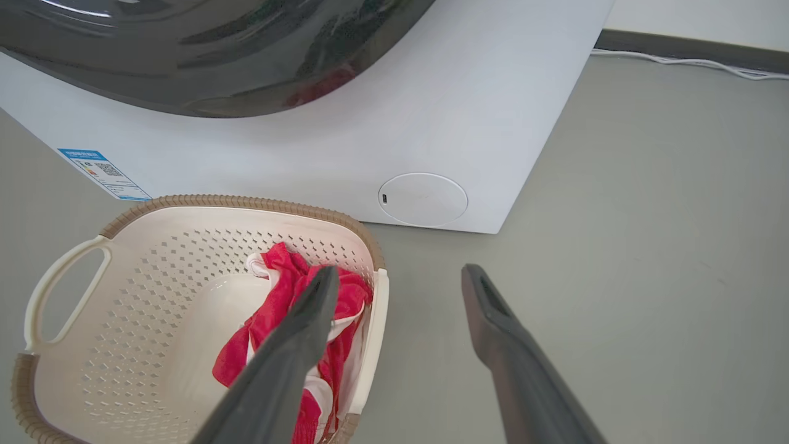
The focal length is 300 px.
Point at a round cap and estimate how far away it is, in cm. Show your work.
Pixel: (422, 199)
Edges: (378, 200), (467, 200)
Size in pixels = 467 − 378 = 89 px
True size ≈ 10.4 cm
Depth = focal length × true size / size in pixels = 300 × 10.4 / 89 = 35.1 cm
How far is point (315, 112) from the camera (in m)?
0.265
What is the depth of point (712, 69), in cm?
58.8
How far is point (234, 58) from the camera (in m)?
0.203
